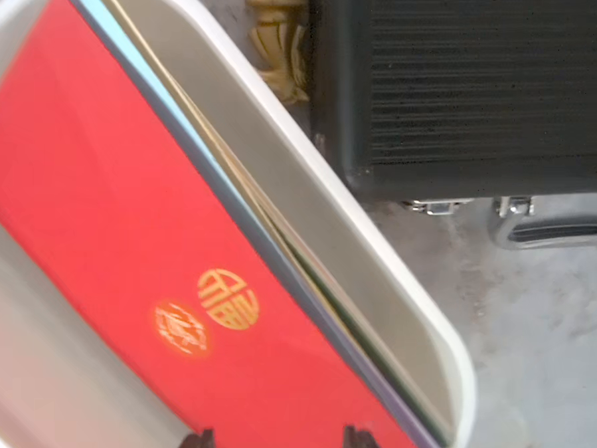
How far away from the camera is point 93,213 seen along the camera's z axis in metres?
0.17

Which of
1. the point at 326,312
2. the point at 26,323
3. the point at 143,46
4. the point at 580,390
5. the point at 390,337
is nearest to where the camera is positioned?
the point at 143,46

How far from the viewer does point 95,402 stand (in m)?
0.22

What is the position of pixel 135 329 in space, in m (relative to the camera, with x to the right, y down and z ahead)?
(-0.073, 0.043, 0.198)

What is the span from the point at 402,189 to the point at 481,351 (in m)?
0.14

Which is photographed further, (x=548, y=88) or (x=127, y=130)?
(x=548, y=88)

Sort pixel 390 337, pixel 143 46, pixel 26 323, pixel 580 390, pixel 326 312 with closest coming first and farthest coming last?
1. pixel 143 46
2. pixel 326 312
3. pixel 390 337
4. pixel 26 323
5. pixel 580 390

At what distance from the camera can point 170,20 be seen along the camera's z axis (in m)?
0.15

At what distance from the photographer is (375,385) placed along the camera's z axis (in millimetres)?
173

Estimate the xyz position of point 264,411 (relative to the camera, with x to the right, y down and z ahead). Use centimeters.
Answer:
(-1.5, 7.5, 19.7)

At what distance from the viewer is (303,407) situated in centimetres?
18.8

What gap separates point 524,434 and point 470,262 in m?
0.11

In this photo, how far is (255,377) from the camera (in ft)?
0.62

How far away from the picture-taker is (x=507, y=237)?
0.24m

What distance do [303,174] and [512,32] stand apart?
9.3 centimetres

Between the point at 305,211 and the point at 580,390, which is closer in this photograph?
the point at 305,211

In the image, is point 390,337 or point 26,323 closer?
point 390,337

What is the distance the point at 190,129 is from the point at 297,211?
0.05 m

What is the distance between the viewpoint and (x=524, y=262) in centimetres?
26.1

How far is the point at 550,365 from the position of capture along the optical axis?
0.904 feet

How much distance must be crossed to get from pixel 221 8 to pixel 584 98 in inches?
6.32

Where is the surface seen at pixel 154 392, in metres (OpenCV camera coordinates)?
(-0.071, 0.076, 0.220)

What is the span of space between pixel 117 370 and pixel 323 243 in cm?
13.5
